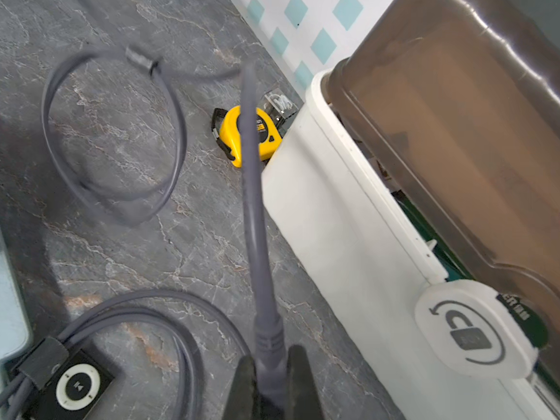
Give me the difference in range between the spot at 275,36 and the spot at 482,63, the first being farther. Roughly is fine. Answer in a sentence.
Along the optical axis, the spot at 275,36 is offset behind the spot at 482,63 by 305 mm.
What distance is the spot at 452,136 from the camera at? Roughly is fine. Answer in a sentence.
Relative to the camera, the spot at 452,136 sits at a depth of 166 mm.
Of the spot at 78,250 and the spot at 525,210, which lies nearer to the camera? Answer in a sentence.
Of the spot at 78,250 and the spot at 525,210, the lower depth value goes to the spot at 525,210.
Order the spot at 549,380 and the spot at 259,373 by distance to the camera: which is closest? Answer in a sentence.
Of the spot at 549,380 and the spot at 259,373, the shallower in depth is the spot at 259,373.
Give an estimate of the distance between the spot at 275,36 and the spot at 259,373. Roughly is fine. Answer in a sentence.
The spot at 275,36 and the spot at 259,373 sit about 458 mm from each other.
